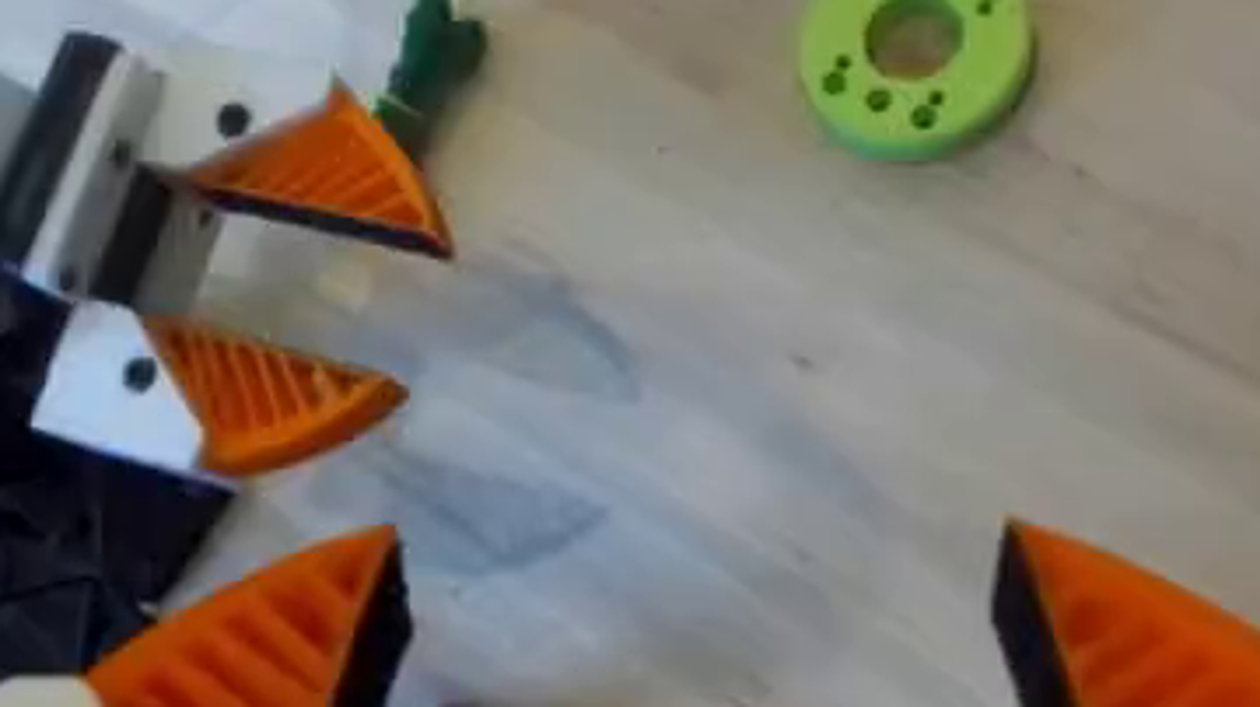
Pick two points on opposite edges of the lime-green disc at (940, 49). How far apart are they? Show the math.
True span ~ 8.9 cm
Opposite edges: (799, 49), (1034, 49)
Span in the image = 1034 - 799 = 235 px
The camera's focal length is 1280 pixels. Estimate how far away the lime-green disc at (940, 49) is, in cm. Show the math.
Depth = focal length * true span / span in the image = 1280 * 8.9 / 235 = 48.5 cm
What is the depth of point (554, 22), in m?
0.553
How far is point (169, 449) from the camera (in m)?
0.341
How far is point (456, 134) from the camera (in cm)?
55.5
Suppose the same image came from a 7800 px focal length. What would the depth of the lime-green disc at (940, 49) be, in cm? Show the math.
Depth = focal length * true span / span in the image = 7800 * 8.9 / 235 = 295.4 cm
